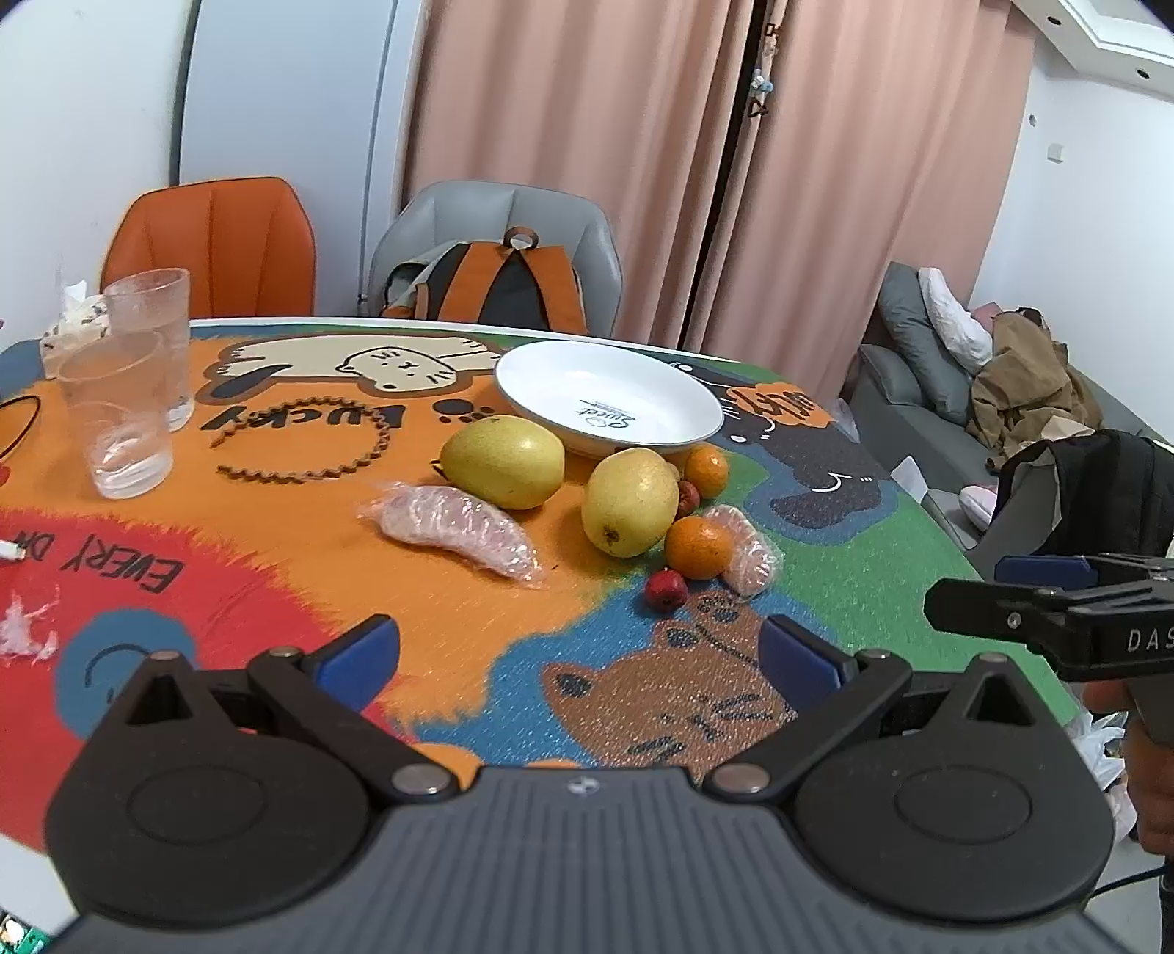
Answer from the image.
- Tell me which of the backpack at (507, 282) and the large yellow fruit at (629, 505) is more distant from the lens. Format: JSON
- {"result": "backpack"}
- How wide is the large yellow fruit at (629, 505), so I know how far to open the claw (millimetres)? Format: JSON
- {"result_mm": 57}
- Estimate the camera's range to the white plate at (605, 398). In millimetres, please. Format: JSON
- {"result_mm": 526}
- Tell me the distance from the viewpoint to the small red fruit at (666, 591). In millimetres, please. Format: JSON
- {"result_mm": 306}
